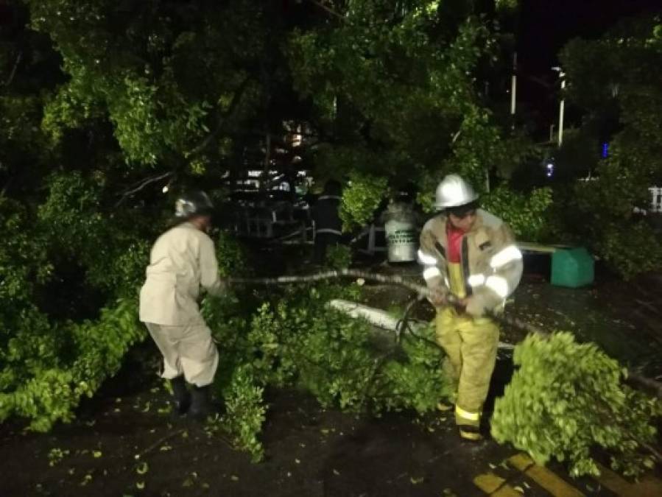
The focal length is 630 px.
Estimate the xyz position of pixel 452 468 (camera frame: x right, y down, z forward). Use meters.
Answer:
(0.77, 1.40, 4.02)

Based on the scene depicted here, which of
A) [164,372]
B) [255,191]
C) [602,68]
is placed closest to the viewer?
[164,372]

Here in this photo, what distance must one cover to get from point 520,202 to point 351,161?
1.73m

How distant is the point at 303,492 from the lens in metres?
3.76

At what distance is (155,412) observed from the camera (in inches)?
193

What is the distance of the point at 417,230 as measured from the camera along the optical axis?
10680mm

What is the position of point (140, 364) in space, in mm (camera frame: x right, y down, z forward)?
(-1743, 1063, 5777)

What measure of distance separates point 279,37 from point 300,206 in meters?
8.83

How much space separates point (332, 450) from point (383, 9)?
387cm

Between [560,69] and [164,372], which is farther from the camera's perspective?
[560,69]

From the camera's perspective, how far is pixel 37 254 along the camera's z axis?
4.97 m

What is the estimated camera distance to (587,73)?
846cm

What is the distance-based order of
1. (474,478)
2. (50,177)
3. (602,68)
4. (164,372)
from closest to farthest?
1. (474,478)
2. (164,372)
3. (50,177)
4. (602,68)

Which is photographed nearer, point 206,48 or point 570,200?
point 206,48

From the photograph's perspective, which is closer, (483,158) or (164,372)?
(164,372)

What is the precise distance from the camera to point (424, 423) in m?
4.64

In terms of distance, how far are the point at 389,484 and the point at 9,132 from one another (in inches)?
166

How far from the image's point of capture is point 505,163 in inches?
234

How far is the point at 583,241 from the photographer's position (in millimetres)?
9031

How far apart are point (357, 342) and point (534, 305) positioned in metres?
3.45

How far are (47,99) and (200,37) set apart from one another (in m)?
1.47

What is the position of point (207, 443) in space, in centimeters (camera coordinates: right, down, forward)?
(-85, 134, 434)

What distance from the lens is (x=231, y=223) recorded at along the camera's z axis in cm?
948
